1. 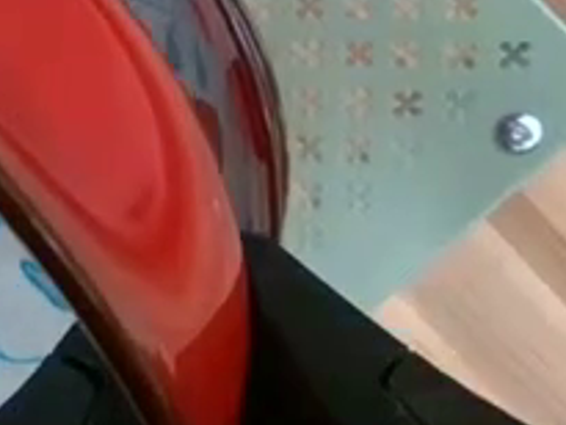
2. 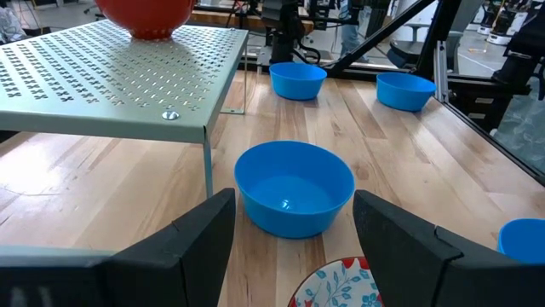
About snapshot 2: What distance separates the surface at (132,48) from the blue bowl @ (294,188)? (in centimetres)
Approximately 23.9 cm.

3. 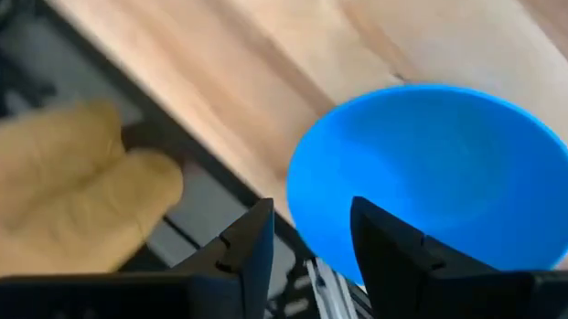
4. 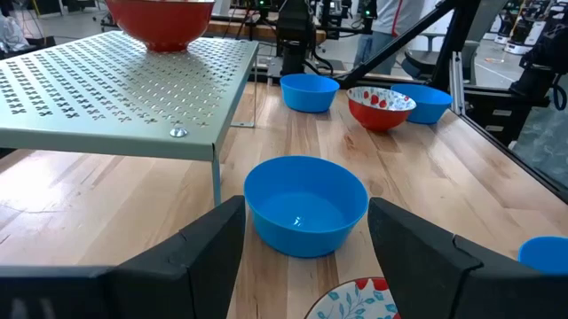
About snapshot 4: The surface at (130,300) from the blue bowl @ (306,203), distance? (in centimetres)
Approximately 29.6 cm.

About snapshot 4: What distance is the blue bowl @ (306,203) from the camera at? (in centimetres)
Approximately 32.9 cm.

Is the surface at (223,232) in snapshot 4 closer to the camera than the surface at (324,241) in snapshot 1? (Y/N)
Y.

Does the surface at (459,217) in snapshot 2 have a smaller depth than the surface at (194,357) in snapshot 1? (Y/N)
N.

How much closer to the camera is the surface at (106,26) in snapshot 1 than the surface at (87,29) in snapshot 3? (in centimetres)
12.8 cm.

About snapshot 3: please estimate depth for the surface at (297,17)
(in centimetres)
Approximately 15.6 cm.

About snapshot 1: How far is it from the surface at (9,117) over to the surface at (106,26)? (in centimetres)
Approximately 2.4 cm.

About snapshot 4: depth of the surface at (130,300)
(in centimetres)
Approximately 3.8 cm.

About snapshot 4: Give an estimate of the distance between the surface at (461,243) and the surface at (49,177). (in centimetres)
Approximately 43.0 cm.

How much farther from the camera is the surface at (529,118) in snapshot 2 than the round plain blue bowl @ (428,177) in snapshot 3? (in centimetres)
153.8 cm.

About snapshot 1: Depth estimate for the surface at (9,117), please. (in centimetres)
Approximately 7.1 cm.

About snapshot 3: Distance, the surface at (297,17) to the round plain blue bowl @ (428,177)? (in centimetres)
Approximately 11.8 cm.

